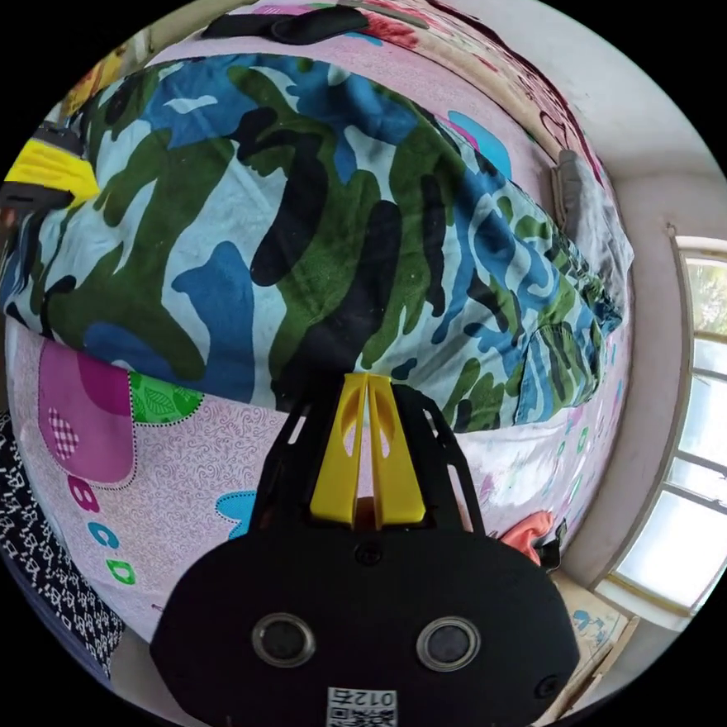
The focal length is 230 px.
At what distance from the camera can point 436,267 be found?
0.699 feet

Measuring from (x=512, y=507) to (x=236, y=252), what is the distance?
68.2cm

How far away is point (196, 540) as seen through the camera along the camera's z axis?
0.181 m

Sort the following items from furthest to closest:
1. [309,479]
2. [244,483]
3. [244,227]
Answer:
[244,483]
[244,227]
[309,479]

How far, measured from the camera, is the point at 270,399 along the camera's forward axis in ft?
0.642

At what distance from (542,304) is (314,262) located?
31.4 cm

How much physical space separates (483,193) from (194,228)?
286 mm

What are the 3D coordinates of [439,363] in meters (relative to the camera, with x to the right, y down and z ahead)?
(0.078, -0.001, 0.231)

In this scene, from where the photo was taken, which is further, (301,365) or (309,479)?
(301,365)

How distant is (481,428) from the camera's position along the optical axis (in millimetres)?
249

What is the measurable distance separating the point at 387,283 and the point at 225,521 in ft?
0.995

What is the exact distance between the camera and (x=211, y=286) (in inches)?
6.18

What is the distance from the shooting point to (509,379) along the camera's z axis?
25.1 centimetres

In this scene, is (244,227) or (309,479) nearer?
(309,479)

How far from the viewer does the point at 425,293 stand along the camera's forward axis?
0.216m

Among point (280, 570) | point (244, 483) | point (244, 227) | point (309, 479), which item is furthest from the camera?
point (244, 483)

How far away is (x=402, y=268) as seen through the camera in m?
0.205

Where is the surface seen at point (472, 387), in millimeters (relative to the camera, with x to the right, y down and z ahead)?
(119, 25, 238)

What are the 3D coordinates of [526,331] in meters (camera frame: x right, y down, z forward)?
(0.221, -0.045, 0.269)

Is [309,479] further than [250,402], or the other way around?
[250,402]

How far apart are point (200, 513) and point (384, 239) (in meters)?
0.338

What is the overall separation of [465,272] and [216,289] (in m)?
0.236

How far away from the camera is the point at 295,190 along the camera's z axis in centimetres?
16.5
